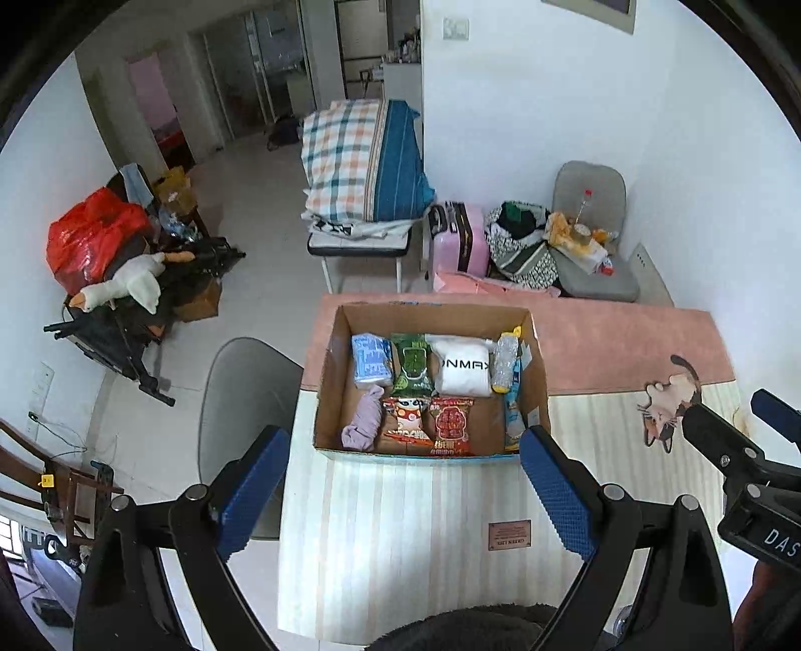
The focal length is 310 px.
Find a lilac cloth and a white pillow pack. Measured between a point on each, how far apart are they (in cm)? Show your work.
Lilac cloth: at (360, 423), depth: about 47.4 cm
White pillow pack: at (463, 371), depth: about 50.5 cm
Offset in the image plane: about 18.6 cm
Depth offset = 50.5 - 47.4 = 3.1 cm
Total distance = sqrt(offset in the image plane^2 + depth offset^2) = sqrt(18.6^2 + 3.1^2) = 18.9 cm
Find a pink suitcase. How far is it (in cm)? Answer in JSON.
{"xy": [458, 241], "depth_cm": 112.5}
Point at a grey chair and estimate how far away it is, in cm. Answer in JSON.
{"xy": [241, 395], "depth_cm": 48.6}
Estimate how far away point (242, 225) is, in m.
2.08
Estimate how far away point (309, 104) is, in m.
3.05
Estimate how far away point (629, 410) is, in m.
0.50
